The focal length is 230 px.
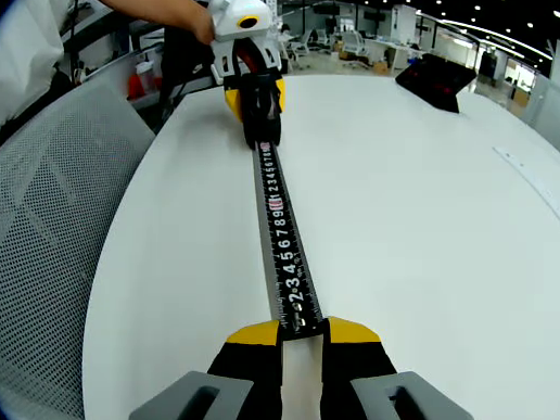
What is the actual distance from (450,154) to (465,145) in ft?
0.205

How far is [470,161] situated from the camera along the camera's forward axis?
0.776ft

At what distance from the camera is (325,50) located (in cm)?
385.6

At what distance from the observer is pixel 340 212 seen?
18.8 centimetres

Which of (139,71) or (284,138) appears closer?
(284,138)

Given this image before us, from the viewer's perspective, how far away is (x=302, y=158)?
242 mm

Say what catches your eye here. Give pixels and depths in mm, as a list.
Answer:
- blade (282, 233): 160 mm

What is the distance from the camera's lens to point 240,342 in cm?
8.2

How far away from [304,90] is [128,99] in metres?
1.095

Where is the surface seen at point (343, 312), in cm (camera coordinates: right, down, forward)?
(3.9, 6.5, 13.1)

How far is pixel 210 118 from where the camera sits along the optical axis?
344 mm

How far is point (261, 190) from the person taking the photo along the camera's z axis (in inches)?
7.80

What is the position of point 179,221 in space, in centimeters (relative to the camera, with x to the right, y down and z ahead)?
(-8.9, 1.1, 19.0)

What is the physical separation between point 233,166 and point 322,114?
0.172 m

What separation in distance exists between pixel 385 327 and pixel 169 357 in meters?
0.139

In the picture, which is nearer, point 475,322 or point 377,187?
point 475,322

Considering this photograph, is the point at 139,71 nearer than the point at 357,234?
No

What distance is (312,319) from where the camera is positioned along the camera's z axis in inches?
4.46
